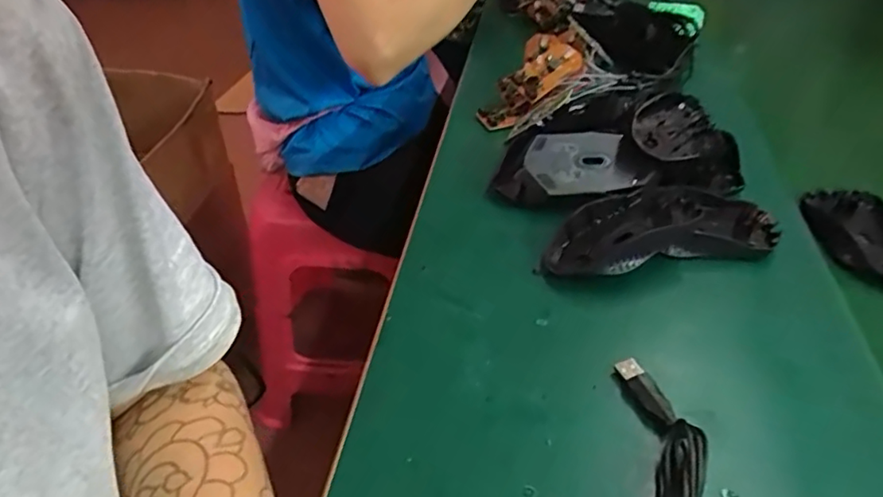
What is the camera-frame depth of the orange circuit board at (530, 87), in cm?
60.0
